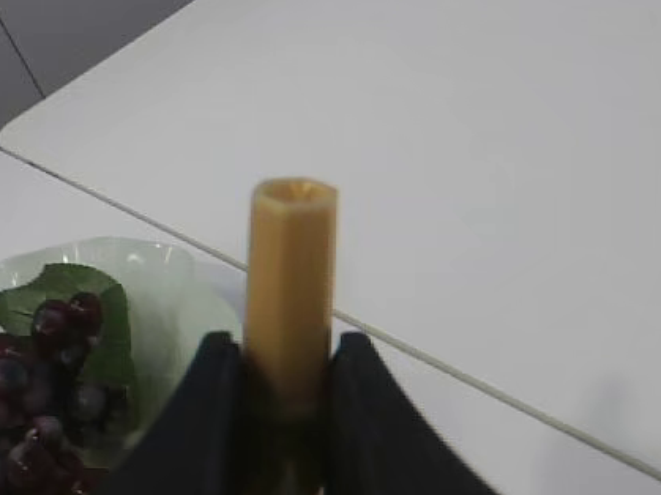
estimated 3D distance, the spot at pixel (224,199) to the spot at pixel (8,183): 8.6 inches
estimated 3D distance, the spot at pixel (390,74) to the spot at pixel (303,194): 20.5 inches
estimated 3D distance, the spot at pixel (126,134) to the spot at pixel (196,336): 12.2 inches
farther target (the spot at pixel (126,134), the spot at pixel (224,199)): the spot at pixel (126,134)
